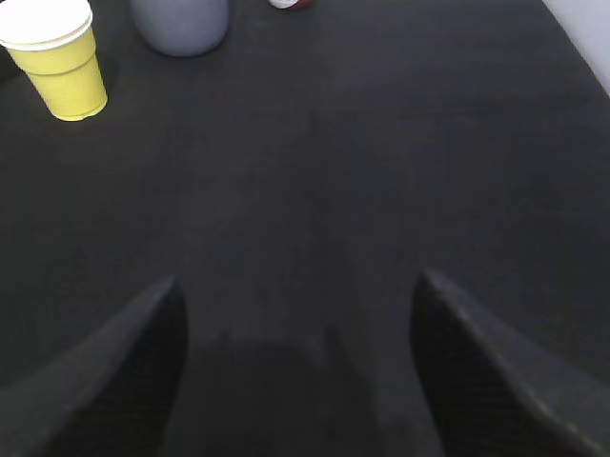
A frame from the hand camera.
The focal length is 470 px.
Camera distance of pixel x=207, y=141? I need it in centimeters.
=> Roughly 36.5 centimeters
Camera distance of pixel x=77, y=108? I need it in centimeters.
=> Roughly 37.2 centimeters
Camera distance of pixel x=43, y=131? I need it in centimeters.
=> Roughly 37.0 centimeters
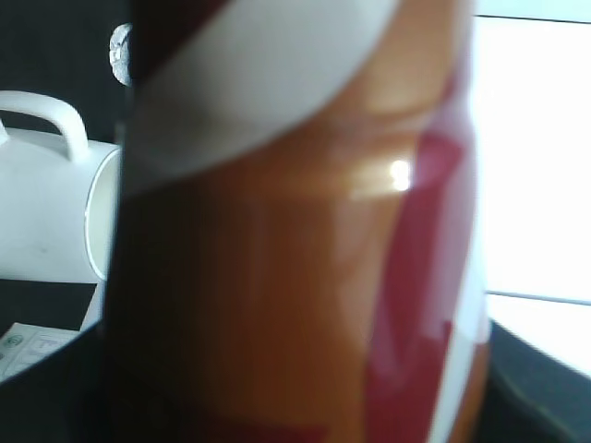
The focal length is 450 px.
Camera distance of pixel x=79, y=42? I need it in centimeters.
=> Roughly 32.4 centimeters
Camera distance of pixel x=25, y=305? I need it in centimeters.
=> Roughly 29.0 centimeters
Camera distance of pixel x=45, y=346? I need it in centimeters.
=> Roughly 30.5 centimeters
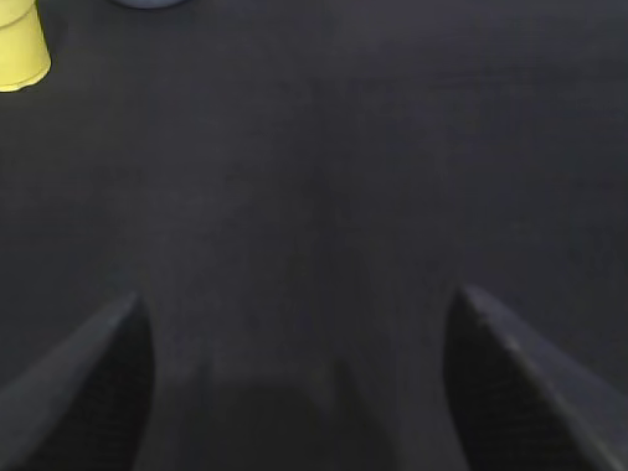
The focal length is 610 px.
Camera distance of pixel x=289, y=231? I need it in centimeters.
=> Roughly 31.8 centimeters
Camera distance of pixel x=493, y=135? I need it in centimeters.
=> Roughly 35.8 centimeters
Camera distance of pixel x=331, y=308? I need it in centimeters.
=> Roughly 29.4 centimeters
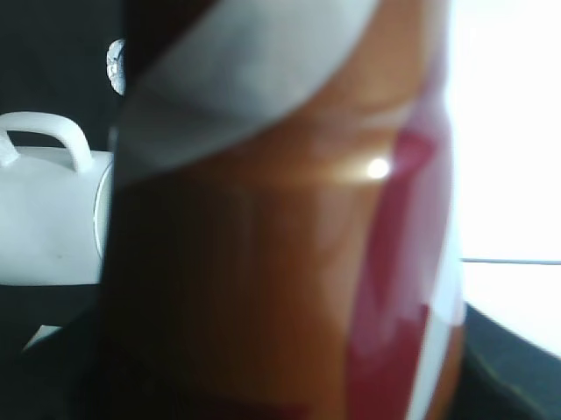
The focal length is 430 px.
Camera distance of pixel x=60, y=317? I need it in centimeters.
=> Roughly 30.6 centimeters
Camera distance of pixel x=81, y=302? I need it in centimeters.
=> Roughly 32.7 centimeters
Camera distance of pixel x=36, y=334? I need it in centimeters.
=> Roughly 28.4 centimeters
